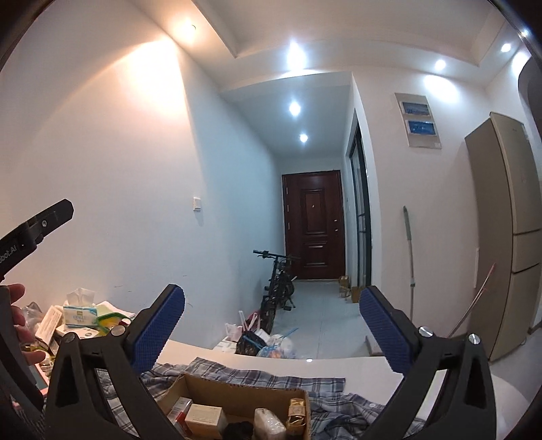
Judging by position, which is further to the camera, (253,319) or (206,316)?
(253,319)

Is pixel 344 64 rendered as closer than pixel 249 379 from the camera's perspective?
No

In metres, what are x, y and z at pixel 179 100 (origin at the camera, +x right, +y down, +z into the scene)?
(-0.630, -0.875, 1.160)

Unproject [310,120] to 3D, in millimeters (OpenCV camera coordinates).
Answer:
(535, -1398, 2463)

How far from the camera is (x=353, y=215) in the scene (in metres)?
3.214

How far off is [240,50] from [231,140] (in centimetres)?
96.0

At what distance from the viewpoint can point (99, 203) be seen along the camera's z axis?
0.665m

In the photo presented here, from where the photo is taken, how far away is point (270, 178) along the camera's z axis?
3.406 m

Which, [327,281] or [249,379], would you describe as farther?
[327,281]

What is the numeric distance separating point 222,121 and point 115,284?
5.571 feet

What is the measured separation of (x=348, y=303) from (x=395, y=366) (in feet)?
9.900

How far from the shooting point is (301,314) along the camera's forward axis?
2450mm

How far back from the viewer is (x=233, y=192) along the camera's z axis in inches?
80.52

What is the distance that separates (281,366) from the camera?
1.437 ft

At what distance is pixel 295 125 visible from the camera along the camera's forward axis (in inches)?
103.83

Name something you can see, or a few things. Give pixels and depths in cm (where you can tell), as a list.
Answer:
- beige carton (203, 415)
- pale wrapped block (269, 420)
- cardboard box (236, 399): 24.9 cm
- gold packet (294, 411)
- checked shirt (325, 382): 34.9 cm
- white counter (356, 367): 39.1 cm

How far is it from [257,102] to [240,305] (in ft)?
7.175

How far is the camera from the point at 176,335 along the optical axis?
1.070 metres
